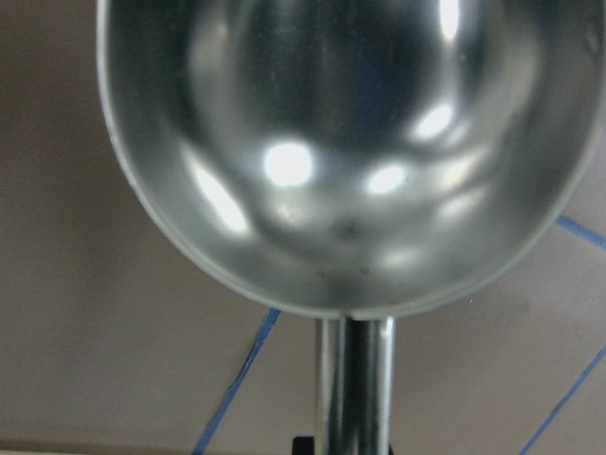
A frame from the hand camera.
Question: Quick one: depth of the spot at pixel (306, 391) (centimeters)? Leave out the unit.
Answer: 39.7

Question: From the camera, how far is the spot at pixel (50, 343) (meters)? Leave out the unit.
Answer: 0.311

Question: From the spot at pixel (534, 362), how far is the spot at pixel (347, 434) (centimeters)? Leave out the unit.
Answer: 44.2

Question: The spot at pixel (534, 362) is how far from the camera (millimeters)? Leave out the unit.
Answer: 472

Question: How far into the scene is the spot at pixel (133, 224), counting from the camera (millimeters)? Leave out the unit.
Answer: 293

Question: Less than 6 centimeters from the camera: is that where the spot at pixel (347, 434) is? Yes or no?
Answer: No.

